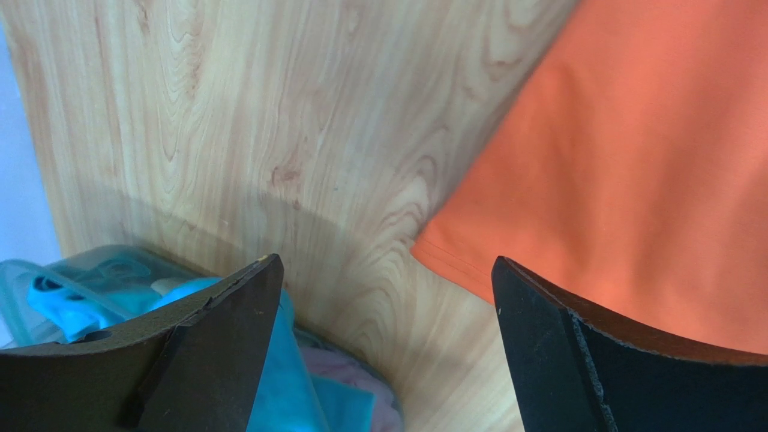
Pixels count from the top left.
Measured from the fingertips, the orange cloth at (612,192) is 4.4 inches away.
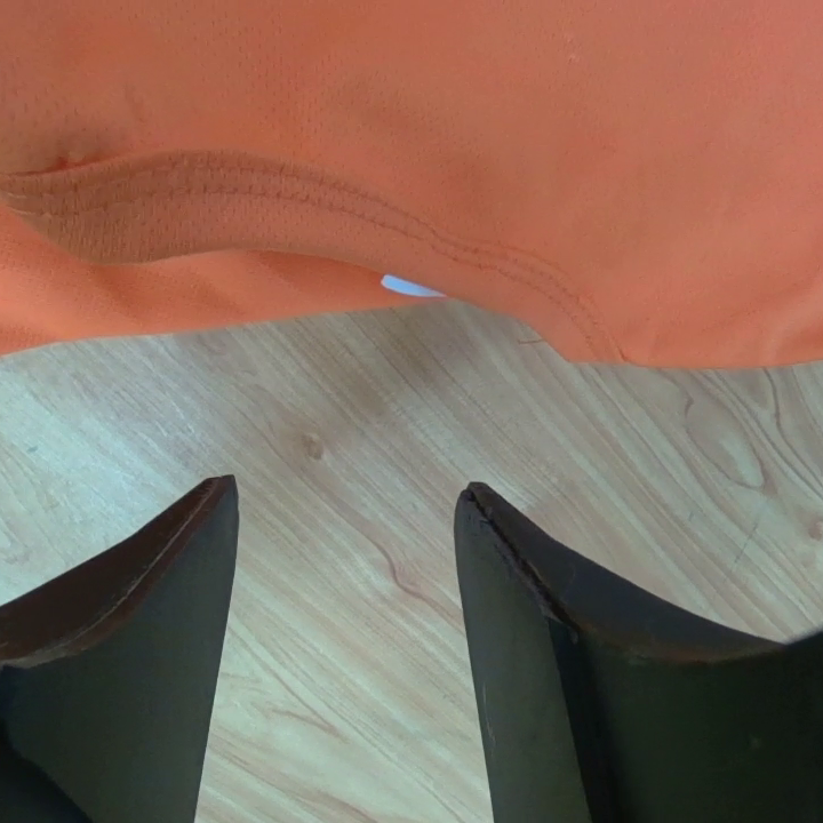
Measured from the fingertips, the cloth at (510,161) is 3.3 inches away.
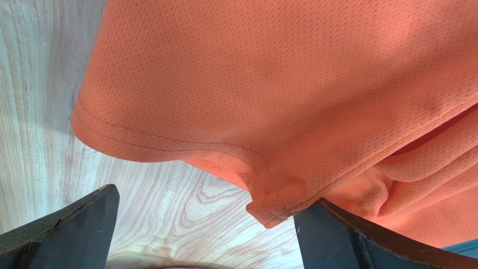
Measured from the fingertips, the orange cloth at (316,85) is 2.8 inches away.
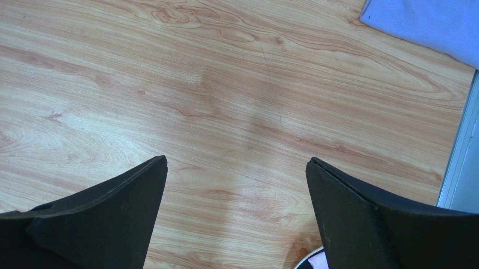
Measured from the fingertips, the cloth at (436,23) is 12.6 inches away.
